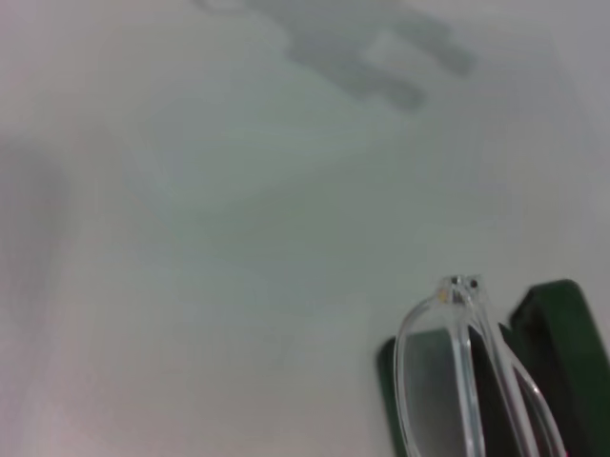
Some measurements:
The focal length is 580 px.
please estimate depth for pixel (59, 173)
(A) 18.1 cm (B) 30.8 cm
(B) 30.8 cm

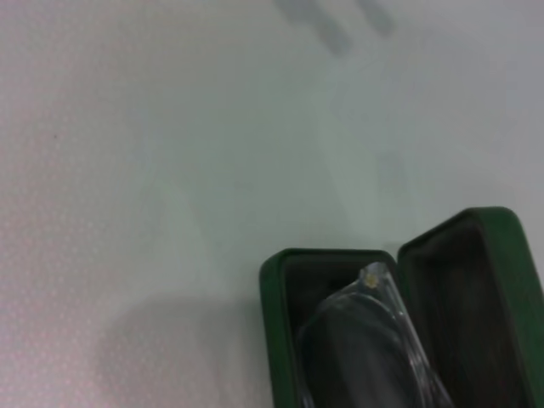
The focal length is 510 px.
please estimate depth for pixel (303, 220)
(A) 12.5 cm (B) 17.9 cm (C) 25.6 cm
(C) 25.6 cm

